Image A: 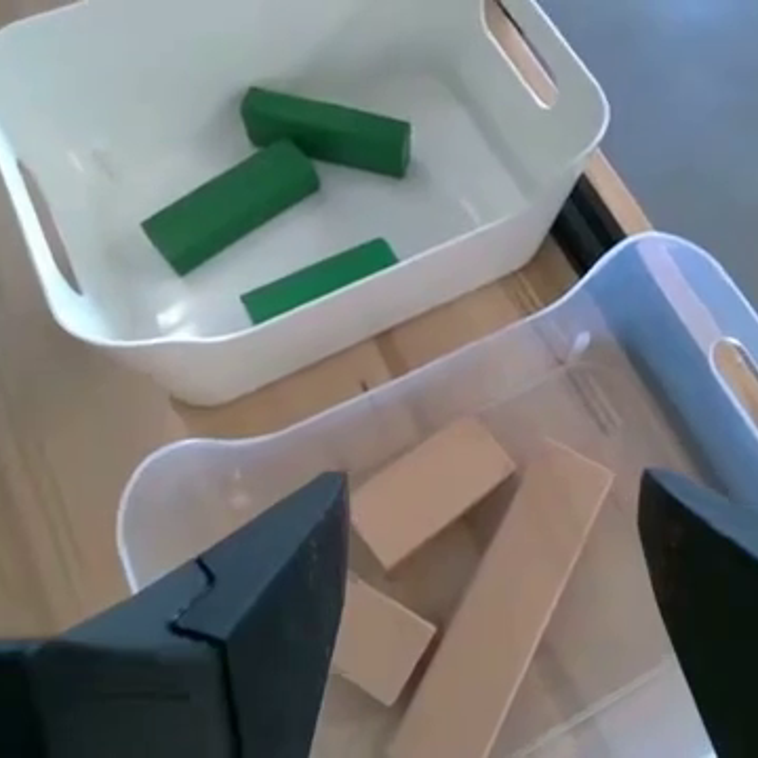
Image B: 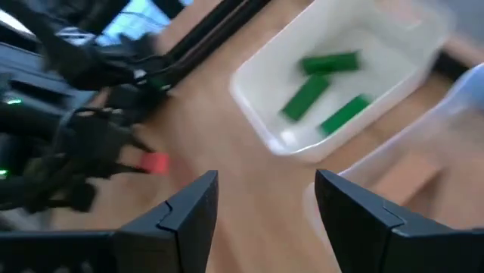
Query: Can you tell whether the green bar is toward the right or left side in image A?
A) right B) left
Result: B
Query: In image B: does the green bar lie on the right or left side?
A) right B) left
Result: A
